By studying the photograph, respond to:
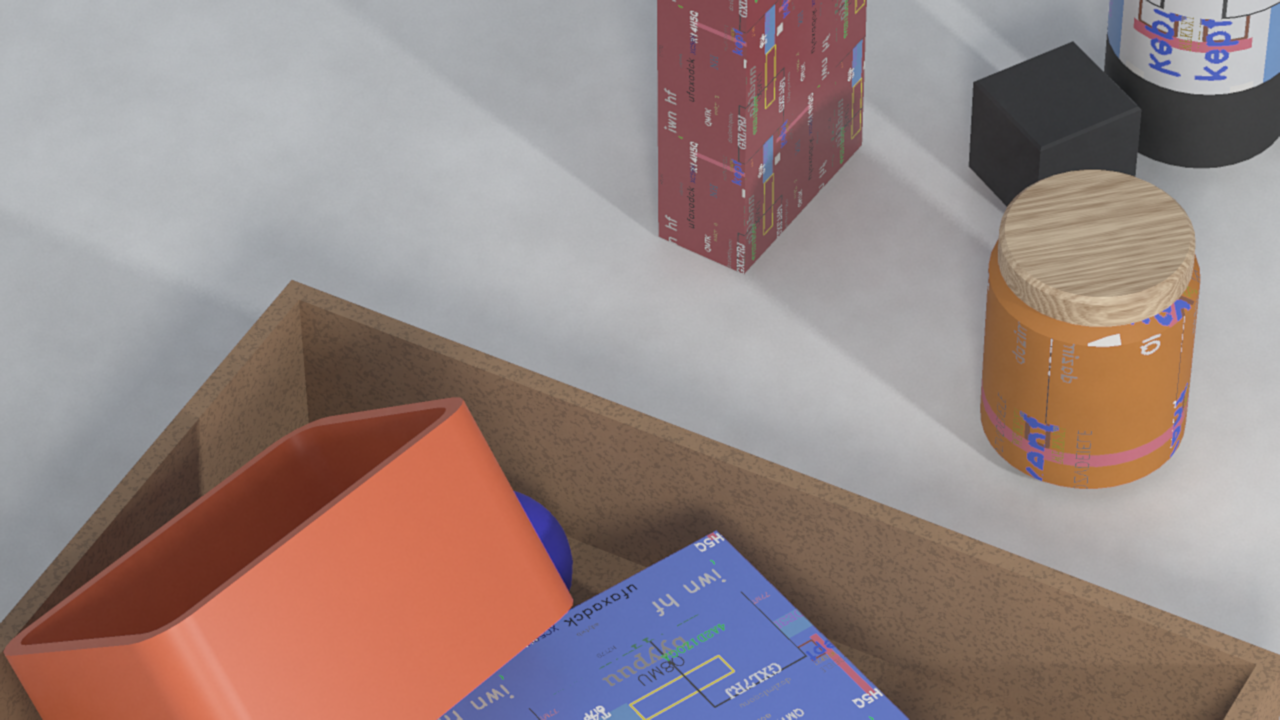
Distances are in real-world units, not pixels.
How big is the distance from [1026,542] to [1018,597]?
10.7cm

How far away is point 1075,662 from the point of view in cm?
172.4

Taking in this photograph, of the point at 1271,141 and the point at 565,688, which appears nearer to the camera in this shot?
the point at 565,688

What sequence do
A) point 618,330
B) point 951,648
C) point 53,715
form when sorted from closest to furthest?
point 53,715, point 951,648, point 618,330

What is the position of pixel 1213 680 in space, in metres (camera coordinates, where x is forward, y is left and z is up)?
(1.694, -0.199, -0.111)

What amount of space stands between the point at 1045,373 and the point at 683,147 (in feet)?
0.615

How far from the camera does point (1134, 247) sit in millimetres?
1787

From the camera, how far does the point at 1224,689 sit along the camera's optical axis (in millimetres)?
1694

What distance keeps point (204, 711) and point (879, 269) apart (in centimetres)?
45.6

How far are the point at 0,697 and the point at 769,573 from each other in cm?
28.3

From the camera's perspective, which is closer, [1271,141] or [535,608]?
[535,608]

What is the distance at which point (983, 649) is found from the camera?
174.5 cm

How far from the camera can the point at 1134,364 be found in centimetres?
178.9

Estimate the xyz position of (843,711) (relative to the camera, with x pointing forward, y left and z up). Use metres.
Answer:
(1.661, -0.069, -0.119)

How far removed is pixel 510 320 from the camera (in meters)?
1.908

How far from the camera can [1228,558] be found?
1.815 m

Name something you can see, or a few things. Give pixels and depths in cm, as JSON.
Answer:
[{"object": "bin", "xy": [320, 599], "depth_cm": 158.9}, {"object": "block", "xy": [1050, 122], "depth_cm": 191.6}]

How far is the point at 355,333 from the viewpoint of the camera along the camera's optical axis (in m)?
1.805
